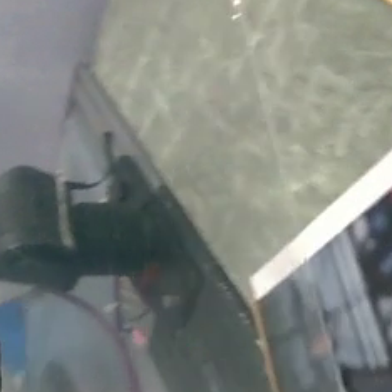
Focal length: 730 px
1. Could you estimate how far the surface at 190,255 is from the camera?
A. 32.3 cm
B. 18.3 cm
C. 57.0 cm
C. 57.0 cm
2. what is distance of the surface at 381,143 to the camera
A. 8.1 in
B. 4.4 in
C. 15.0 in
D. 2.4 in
C. 15.0 in
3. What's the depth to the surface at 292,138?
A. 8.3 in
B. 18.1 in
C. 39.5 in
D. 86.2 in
B. 18.1 in
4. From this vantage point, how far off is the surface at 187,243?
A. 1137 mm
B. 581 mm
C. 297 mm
B. 581 mm
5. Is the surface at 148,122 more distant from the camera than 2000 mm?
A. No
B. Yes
A. No
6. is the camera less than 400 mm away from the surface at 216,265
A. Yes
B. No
B. No
